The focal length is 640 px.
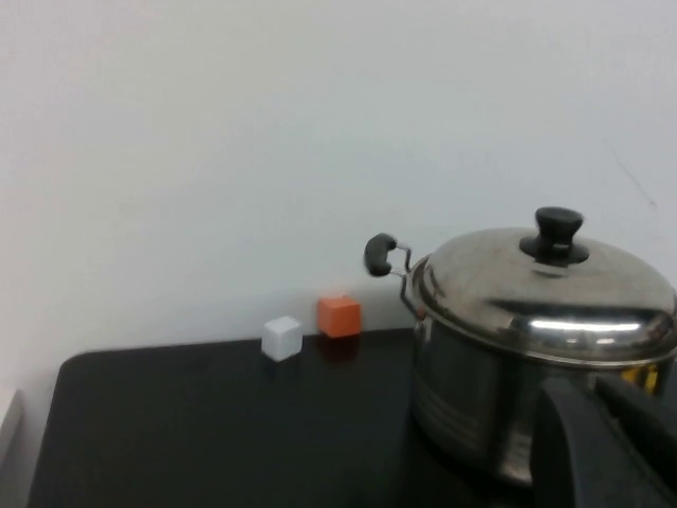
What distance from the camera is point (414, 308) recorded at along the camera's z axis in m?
0.531

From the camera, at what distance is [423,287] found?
0.518 meters

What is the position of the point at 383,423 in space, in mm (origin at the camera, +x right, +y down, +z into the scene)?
(42, 140, 554)

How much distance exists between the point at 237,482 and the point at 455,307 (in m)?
0.207

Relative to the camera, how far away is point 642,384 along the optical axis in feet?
1.494

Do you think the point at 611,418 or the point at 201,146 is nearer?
the point at 611,418

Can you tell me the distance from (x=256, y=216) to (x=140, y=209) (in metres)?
0.112

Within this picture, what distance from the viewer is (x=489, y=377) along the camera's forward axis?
18.26 inches

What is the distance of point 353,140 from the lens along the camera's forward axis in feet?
2.119

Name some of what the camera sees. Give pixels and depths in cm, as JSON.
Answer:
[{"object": "pot", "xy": [476, 414], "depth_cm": 48.4}, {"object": "orange cube", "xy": [339, 315], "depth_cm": 69.0}, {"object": "lid", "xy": [545, 291], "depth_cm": 45.8}]

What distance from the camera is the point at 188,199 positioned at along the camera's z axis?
616mm

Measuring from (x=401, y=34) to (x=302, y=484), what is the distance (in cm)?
42.1

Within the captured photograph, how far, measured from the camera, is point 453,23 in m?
0.633

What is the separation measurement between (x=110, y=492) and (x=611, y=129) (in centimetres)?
64.0

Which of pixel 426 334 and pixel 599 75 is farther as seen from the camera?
pixel 599 75

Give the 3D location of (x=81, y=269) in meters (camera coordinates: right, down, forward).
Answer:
(-0.239, 0.006, 0.609)

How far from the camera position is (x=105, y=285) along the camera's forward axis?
622 mm
